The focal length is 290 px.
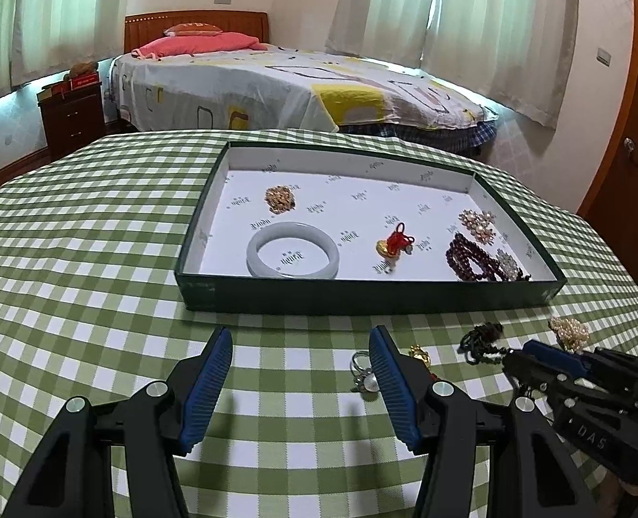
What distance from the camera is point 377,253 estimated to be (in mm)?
243

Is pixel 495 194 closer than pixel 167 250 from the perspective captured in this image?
No

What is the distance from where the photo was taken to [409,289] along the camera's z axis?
0.579 feet

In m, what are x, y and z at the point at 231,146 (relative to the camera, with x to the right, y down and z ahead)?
(-0.098, -0.127, 0.303)

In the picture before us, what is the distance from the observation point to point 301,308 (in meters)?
0.18

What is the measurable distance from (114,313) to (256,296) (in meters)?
0.10

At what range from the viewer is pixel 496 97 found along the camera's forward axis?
1.23m

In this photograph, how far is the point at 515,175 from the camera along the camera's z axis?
142.5cm

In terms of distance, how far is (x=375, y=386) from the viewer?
0.15m

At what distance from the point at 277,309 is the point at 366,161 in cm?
23.1

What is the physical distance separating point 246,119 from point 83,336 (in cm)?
60.7

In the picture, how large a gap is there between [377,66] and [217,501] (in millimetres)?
1862

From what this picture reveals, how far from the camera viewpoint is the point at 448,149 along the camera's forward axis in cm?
109.2

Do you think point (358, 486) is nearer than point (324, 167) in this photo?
Yes

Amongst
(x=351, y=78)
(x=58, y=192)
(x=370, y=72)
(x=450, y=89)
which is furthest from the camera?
(x=450, y=89)

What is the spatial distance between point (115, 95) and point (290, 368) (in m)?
2.12

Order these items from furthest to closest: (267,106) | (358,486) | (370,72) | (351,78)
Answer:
1. (370,72)
2. (351,78)
3. (267,106)
4. (358,486)

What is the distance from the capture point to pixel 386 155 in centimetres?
33.4

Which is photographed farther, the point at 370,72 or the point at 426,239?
the point at 370,72

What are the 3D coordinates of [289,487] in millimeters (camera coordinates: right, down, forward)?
(-12, 109, 107)

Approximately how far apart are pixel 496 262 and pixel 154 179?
36.7cm

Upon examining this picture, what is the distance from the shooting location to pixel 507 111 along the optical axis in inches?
50.34

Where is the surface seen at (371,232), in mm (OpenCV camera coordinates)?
(48, -24, 265)
